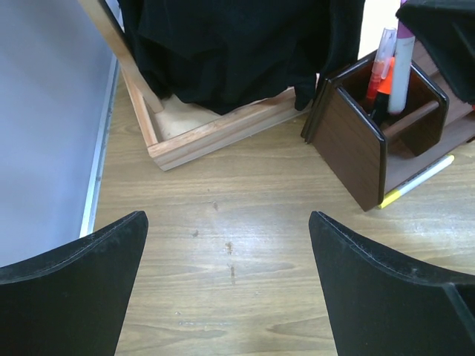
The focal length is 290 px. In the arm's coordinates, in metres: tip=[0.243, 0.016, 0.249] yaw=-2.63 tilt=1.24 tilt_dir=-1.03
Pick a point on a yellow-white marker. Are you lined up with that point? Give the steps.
Yellow-white marker: pixel (446, 161)
Going straight down, the gripper lands at: (250, 262)
Offset right in the image ≈ 0.263 m
Offset up in the image ≈ 0.126 m
Image right, in the arm's axes = (cos(yaw), sin(yaw)) = (cos(-2.63), sin(-2.63)) = (-0.872, -0.490)
Image up, in the arm's axes = (-sin(yaw), cos(yaw)) = (0.490, -0.872)
Move = offset right × image right + offset up × image up = 0.263 × (-0.872, -0.490) + 0.126 × (0.490, -0.872) = (-0.168, -0.239) m
Goal = tip + move = (0.243, 0.016) + (-0.168, -0.239) = (0.075, -0.223) m
Distance to move = √((-0.168)² + (-0.239)²) = 0.292 m
Lined up (within 0.02 m)? 0.292 ≥ 0.02, so no
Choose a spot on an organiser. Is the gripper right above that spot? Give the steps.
Organiser: pixel (373, 159)
Going straight down, the gripper lands at: (250, 262)
Offset right in the image ≈ 0.132 m
Offset up in the image ≈ 0.091 m
Image right, in the arm's axes = (cos(yaw), sin(yaw)) = (cos(-2.63), sin(-2.63)) = (-0.872, -0.490)
Image up, in the arm's axes = (-sin(yaw), cos(yaw)) = (0.490, -0.872)
Move = offset right × image right + offset up × image up = 0.132 × (-0.872, -0.490) + 0.091 × (0.490, -0.872) = (-0.071, -0.144) m
Goal = tip + move = (0.243, 0.016) + (-0.071, -0.144) = (0.172, -0.128) m
Distance to move = √((-0.071)² + (-0.144)²) = 0.161 m
Lined up (within 0.02 m)? 0.161 ≥ 0.02, so no
